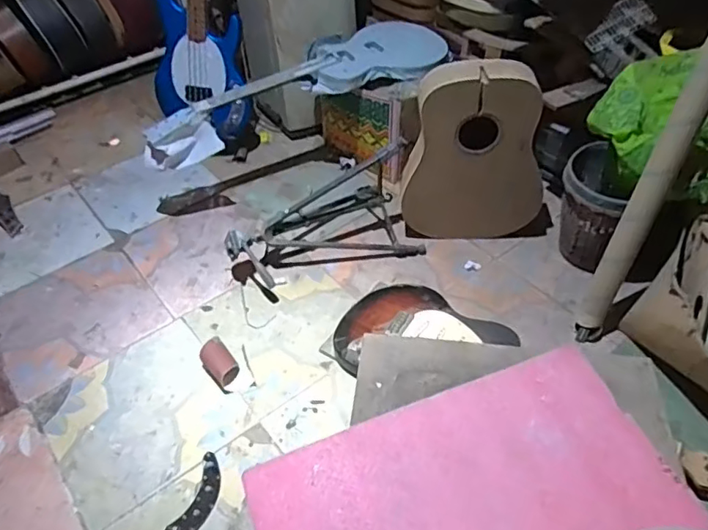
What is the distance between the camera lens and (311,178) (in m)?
1.823

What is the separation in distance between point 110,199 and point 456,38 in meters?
1.201

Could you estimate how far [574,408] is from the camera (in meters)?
0.780

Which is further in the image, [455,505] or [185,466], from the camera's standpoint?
[185,466]

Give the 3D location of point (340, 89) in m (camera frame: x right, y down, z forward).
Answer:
(-0.040, -0.512, 1.619)

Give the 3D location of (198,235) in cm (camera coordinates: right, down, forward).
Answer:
(-47.2, -8.9, 166.9)

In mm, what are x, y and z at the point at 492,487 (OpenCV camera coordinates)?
(180, 291, 711)

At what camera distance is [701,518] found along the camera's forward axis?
66.9cm

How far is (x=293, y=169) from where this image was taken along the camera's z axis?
1838mm

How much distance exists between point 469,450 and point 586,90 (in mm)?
1102

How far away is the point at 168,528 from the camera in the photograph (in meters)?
1.063

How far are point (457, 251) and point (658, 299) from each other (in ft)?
1.742

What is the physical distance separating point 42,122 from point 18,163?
0.216m

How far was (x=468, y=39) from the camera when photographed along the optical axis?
1.646m

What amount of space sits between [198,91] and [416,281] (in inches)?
37.47

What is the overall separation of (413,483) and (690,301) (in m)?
0.797

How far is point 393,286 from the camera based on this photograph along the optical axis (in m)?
1.449

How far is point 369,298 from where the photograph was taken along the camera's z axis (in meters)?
1.411

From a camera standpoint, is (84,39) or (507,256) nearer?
(507,256)

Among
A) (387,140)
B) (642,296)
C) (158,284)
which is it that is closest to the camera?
(642,296)

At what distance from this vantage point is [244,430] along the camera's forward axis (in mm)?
1230

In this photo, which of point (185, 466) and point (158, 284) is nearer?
point (185, 466)

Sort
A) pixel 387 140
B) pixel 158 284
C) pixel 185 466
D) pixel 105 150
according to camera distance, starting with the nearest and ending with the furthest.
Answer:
pixel 185 466 → pixel 158 284 → pixel 387 140 → pixel 105 150
